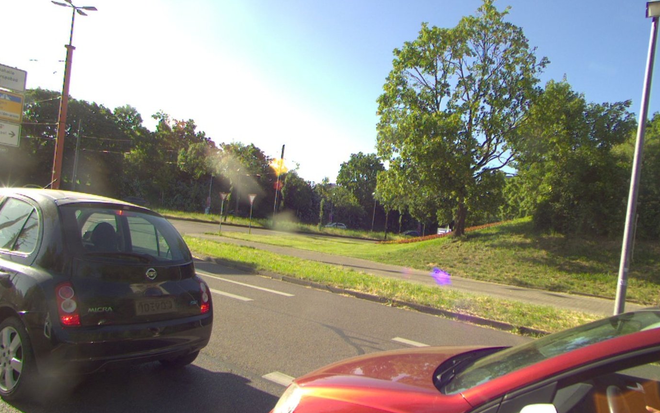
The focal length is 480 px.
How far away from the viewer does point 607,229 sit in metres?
19.1

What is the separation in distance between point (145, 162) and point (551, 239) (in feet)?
213

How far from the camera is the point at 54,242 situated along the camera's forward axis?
3535 mm

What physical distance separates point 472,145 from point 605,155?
19.2 feet

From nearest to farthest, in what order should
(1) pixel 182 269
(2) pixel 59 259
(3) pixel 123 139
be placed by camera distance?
1. (2) pixel 59 259
2. (1) pixel 182 269
3. (3) pixel 123 139

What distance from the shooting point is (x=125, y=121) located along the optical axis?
78.3m

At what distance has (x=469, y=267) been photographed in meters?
19.0

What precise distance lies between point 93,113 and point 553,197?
207ft

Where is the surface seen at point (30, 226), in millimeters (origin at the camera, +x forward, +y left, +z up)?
(4154, 2587, -173)

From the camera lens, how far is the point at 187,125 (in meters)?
79.0

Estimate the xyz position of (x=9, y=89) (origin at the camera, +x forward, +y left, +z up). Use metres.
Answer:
(21.07, 13.83, 4.83)

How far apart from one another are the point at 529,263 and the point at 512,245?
7.85 ft

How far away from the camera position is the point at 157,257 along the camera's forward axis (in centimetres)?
407

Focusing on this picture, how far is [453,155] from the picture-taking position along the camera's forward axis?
2255 cm

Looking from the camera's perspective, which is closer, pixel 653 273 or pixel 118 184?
pixel 653 273

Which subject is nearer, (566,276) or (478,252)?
(566,276)

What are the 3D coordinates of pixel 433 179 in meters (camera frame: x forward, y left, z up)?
(20.11, -4.42, 1.11)

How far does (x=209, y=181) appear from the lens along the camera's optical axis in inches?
3064

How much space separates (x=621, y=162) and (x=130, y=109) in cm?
7057

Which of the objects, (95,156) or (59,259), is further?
(95,156)

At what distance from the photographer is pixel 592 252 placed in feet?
60.3

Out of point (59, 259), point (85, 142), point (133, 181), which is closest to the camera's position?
point (59, 259)

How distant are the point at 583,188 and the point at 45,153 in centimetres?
6477
